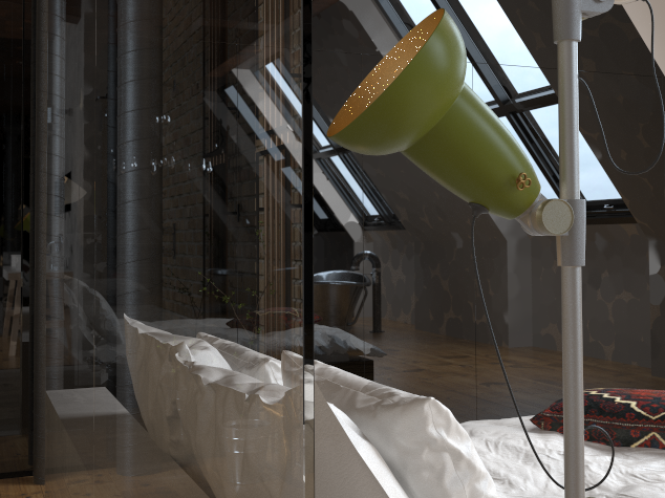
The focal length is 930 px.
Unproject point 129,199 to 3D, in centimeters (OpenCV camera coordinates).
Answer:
(-35, -9, 164)

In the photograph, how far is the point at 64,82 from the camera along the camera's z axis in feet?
9.15

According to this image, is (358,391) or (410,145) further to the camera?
(358,391)

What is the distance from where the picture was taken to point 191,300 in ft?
3.88

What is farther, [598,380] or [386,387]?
[598,380]

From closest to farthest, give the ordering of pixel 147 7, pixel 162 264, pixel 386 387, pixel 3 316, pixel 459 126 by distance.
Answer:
1. pixel 459 126
2. pixel 162 264
3. pixel 147 7
4. pixel 386 387
5. pixel 3 316

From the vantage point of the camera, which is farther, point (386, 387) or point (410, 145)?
point (386, 387)

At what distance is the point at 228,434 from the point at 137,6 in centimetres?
84

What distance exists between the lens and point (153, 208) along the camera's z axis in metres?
1.43

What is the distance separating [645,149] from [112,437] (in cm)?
442

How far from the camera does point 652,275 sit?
5506 millimetres

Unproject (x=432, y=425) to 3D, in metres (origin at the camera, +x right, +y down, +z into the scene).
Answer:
(0.16, 0.29, 1.53)

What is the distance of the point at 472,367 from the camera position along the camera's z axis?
5.07 metres

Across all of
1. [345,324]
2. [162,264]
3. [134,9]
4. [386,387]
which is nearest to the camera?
[162,264]

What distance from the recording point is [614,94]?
5.40m

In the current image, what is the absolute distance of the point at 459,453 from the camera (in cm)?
156

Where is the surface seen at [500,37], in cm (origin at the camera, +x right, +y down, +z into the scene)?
(94, -119, 512)

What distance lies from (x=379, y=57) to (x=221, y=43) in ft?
12.9

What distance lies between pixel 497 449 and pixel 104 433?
1267 mm

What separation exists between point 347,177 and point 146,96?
3.33m

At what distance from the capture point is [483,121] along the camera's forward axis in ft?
3.14

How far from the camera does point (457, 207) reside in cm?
503

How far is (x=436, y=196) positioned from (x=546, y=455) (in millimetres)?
2448
